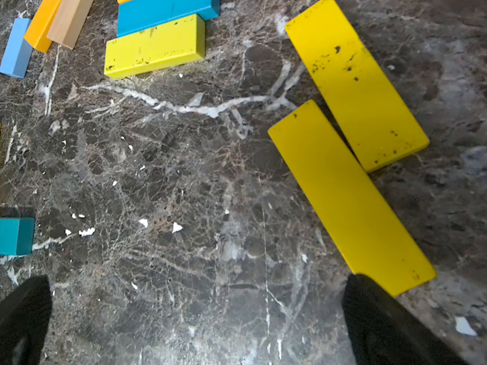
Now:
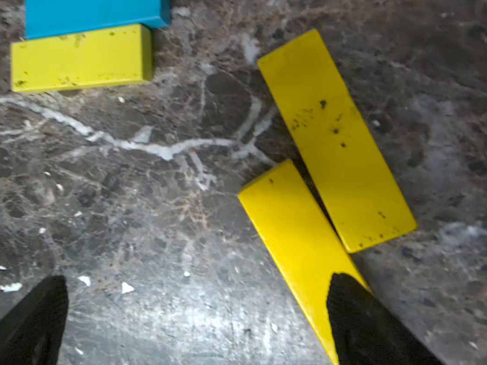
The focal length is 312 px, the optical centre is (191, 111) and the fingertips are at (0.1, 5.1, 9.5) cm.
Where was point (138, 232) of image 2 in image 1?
[188, 179]
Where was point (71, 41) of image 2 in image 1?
[147, 33]
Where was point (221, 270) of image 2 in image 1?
[256, 206]
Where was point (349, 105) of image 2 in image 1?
[359, 46]
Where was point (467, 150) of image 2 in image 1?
[481, 80]
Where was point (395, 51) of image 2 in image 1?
[404, 7]
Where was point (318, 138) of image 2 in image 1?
[334, 77]
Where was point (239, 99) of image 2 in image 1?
[273, 63]
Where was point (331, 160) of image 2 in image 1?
[346, 94]
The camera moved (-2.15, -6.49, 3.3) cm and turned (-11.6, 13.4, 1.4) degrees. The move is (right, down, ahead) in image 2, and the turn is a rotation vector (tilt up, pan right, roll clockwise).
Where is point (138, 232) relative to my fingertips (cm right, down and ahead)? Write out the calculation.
Same point in image 1: (188, 179)
Lens distortion: small
Corrected for the turn = (188, 179) rotated by (11.6, -13.4, -1.4) degrees = (115, 116)
Parallax in y = 116 - 232 = -116 px
Pixels from centre = 116 - 111 = 5 px
Depth = (focal length * move down - pixels from centre * move ahead) / parallax = (312 * (-6.49) - 5 * 3.3) / (-116) = (-2024.88 - 16.5) / (-116) = -2041.38 / (-116) = 17.6 cm
Right of the camera ≈ -3.0 cm
Down from the camera ≈ 6.4 cm
From the fingertips = (right, down, depth) - fingertips = (-3.0, 6.4, 17.6) - (0.1, 5.1, 9.5) = (-3.1, 1.3, 8.1) cm
Between the fingers? no
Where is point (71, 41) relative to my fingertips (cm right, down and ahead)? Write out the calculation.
Same point in image 1: (147, 33)
Lens distortion: small
Corrected for the turn = (147, 33) rotated by (11.6, -13.4, -1.4) degrees = (58, -45)
Parallax in y = -45 - 41 = -86 px
Pixels from centre = -45 - 111 = -156 px
Depth = (focal length * move down - pixels from centre * move ahead) / parallax = (312 * (-6.49) - (-156) * 3.3) / (-86) = (-2024.88 - (-514.8)) / (-86) = -1510.08 / (-86) = 17.6 cm
Right of the camera ≈ -6.8 cm
Down from the camera ≈ -3.7 cm
From the fingertips = (right, down, depth) - fingertips = (-6.8, -3.7, 17.6) - (0.1, 5.1, 9.5) = (-6.9, -8.8, 8.1) cm
Between the fingers? no
